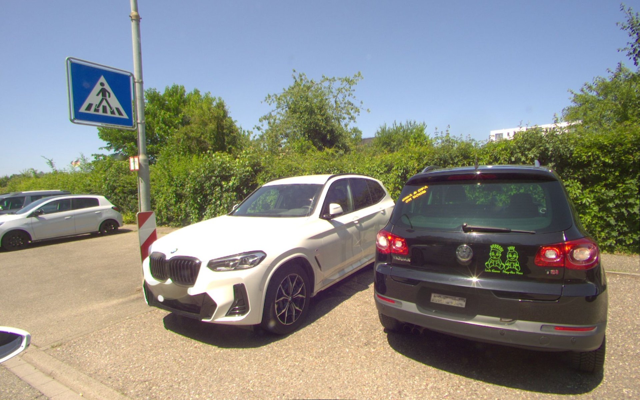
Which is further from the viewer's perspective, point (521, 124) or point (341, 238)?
point (521, 124)

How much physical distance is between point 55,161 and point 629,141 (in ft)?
93.6

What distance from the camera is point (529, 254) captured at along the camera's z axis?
87.4 inches

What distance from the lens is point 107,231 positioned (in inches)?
456

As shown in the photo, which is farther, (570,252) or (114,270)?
(114,270)

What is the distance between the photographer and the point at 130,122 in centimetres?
482

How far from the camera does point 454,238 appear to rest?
8.40 feet

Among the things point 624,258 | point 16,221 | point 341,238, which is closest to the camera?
point 341,238

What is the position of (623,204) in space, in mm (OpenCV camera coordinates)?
(5568, -34, 6021)

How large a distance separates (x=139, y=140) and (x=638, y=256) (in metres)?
27.7

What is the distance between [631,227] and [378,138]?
23514 millimetres

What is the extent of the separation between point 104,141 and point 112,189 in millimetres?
12054

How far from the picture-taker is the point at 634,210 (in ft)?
19.4

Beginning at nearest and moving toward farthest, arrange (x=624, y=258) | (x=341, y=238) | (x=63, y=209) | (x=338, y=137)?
1. (x=341, y=238)
2. (x=624, y=258)
3. (x=63, y=209)
4. (x=338, y=137)

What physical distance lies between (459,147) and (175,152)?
1761 cm

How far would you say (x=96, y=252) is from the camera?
27.9 feet

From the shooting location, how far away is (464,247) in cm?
240

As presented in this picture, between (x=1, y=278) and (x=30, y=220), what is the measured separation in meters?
4.37

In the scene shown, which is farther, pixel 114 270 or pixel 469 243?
pixel 114 270

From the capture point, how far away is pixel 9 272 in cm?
683

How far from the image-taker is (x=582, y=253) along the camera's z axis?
2.23 metres

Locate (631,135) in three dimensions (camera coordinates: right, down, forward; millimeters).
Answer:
(5903, -1283, 6204)

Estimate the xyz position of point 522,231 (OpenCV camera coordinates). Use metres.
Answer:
(1.37, 0.16, 2.22)
